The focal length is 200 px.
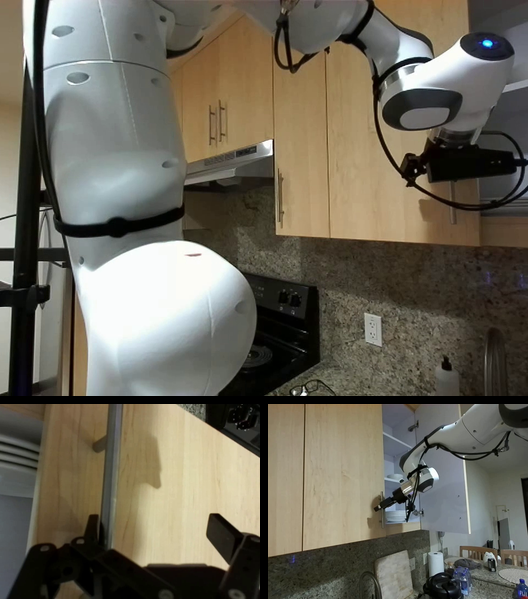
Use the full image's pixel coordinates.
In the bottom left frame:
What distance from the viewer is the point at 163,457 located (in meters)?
0.239

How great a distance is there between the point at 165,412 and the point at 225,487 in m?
0.156

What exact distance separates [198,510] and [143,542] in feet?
0.341

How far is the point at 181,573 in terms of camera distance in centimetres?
9.3

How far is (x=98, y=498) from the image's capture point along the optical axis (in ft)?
0.596

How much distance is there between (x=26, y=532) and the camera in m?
0.391

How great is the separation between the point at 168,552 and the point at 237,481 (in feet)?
0.638

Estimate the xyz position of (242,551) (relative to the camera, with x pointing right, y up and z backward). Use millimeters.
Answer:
(55, -25, -102)

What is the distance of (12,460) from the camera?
17.9 centimetres

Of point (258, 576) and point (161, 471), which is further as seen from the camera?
point (161, 471)

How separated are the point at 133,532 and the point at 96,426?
4.38 inches

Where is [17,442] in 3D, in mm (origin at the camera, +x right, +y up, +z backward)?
(-104, 54, -177)

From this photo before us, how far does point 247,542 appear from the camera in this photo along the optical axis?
0.390ft

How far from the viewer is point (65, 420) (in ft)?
0.549

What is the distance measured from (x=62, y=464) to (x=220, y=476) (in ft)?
0.801

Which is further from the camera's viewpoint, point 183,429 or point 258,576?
point 183,429

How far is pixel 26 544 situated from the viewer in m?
0.392

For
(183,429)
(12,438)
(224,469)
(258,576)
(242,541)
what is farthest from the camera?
(224,469)

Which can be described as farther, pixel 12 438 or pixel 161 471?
pixel 161 471

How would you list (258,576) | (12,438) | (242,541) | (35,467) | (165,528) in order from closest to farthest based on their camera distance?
1. (258,576)
2. (242,541)
3. (12,438)
4. (35,467)
5. (165,528)

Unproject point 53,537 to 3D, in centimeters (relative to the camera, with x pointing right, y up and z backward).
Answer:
(-6.0, -2.9, -15.3)

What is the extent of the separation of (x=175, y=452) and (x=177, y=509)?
0.233 ft

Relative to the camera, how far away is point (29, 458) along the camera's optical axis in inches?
7.49
